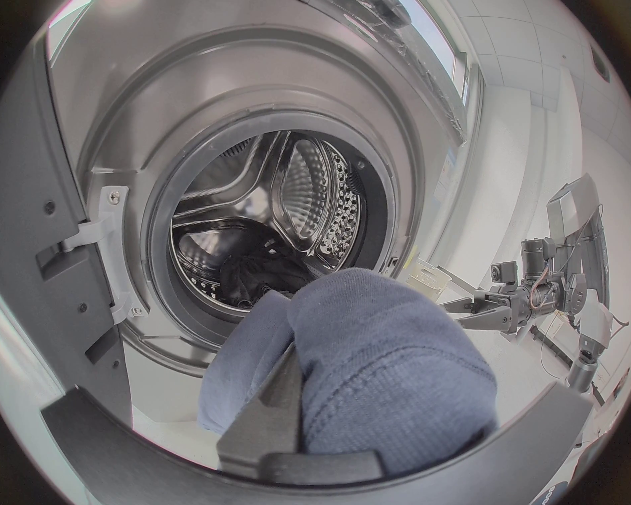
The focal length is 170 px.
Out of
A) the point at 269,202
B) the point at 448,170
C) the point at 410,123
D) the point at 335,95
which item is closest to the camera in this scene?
the point at 335,95

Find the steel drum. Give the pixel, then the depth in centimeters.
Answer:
[313,195], 51.0 centimeters

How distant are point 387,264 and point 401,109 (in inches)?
9.65

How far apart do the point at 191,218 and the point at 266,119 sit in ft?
1.154

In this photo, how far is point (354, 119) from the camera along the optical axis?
0.476 ft

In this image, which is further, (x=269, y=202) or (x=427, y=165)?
(x=269, y=202)

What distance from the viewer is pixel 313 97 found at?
118 mm

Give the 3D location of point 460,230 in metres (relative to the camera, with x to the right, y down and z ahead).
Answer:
(1.814, -0.270, 1.763)

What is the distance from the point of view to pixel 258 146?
1.138ft

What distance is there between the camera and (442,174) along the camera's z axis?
260mm

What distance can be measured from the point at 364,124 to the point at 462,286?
2.502 meters

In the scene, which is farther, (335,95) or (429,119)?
(429,119)

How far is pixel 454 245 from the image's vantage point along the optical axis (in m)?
1.832

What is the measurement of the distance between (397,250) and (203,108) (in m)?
0.330

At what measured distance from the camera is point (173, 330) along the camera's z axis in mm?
150

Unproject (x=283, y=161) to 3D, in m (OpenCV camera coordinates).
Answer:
(-0.079, -0.225, 0.394)

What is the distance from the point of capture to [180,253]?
14.67 inches

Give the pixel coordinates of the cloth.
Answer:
(388, 369)

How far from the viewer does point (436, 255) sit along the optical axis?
1847 millimetres
